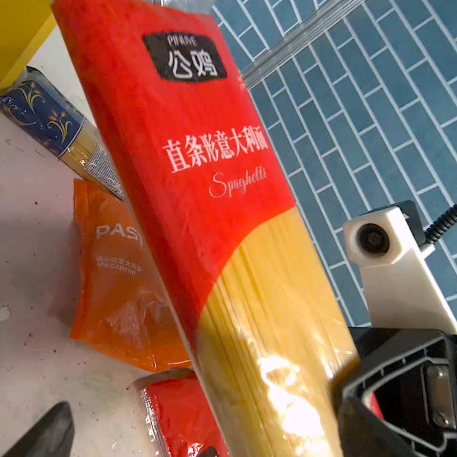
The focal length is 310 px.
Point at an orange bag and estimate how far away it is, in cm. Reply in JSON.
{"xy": [124, 321], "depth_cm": 27.4}
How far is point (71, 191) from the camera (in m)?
0.345
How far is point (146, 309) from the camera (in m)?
0.300
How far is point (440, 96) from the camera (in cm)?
59.0
